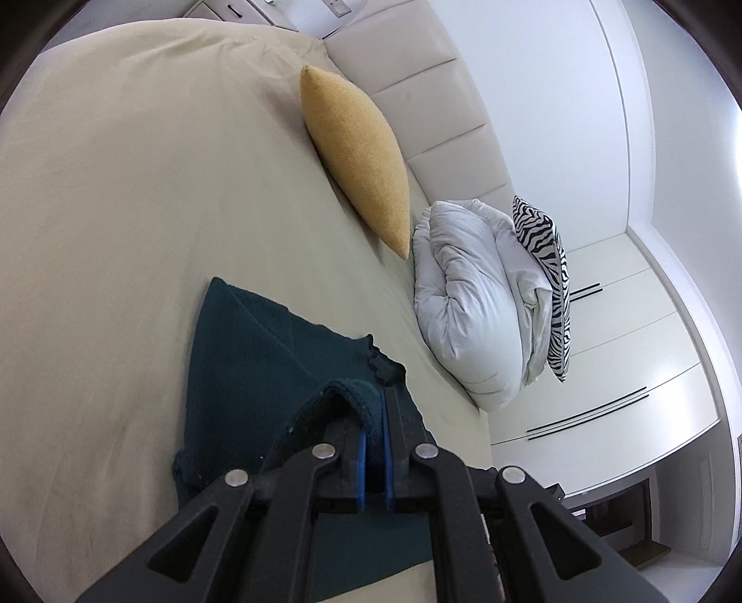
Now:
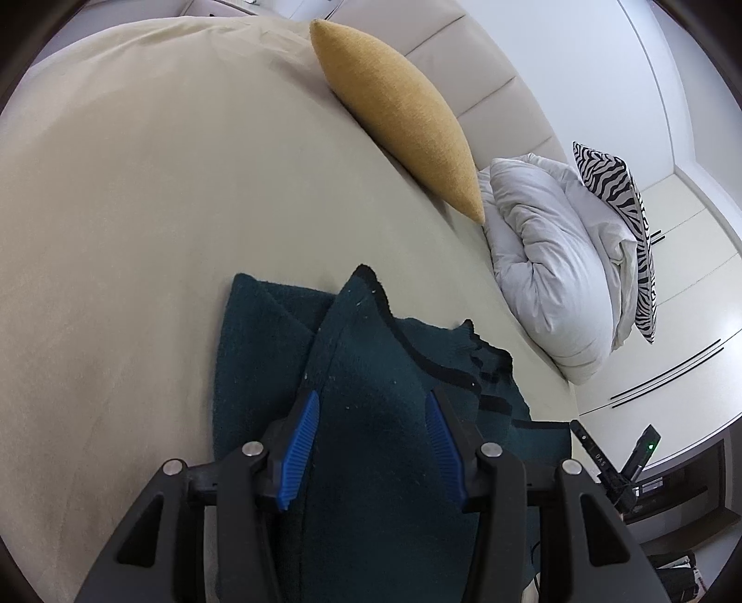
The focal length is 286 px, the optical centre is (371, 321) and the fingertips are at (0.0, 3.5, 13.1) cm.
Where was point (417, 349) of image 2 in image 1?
[323, 351]
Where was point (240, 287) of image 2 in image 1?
[215, 290]
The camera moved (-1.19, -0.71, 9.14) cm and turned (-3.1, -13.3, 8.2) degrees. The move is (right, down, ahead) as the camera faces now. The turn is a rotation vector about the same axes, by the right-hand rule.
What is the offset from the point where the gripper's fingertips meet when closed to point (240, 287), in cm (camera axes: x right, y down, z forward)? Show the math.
Same point in image 1: (215, 290)
Lens distortion: too large to triangulate
Estimated depth ≈ 12.0 cm
Right of the camera ≈ -6.0 cm
Down from the camera ≈ -1.5 cm
From the fingertips = (right, down, depth) - fingertips = (-6.0, -1.5, 12.0) - (0.0, 3.5, 13.1) = (-6.0, -5.0, -1.1) cm
Would closing now pinch that exact spot? no
